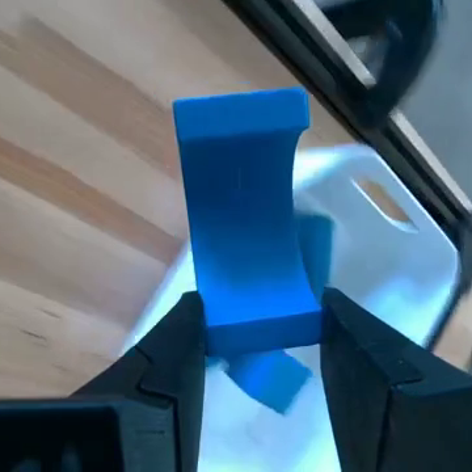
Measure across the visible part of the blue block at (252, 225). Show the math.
True size ~ 5.9 cm
Endpoints: (239, 93), (266, 350)
Size in the image = sqrt((266 - 239)**2 + (350 - 93)**2) = 258 px
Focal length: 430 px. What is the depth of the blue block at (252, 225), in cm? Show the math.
Distance from the camera = focal length * true size / size in the image = 430 * 5.9 / 258 = 9.8 cm
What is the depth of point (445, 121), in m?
1.84
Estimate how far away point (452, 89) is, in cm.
182.8
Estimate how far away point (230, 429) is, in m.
0.30
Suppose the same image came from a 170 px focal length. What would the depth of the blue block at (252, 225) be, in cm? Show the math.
Distance from the camera = focal length * true size / size in the image = 170 * 5.9 / 258 = 3.9 cm
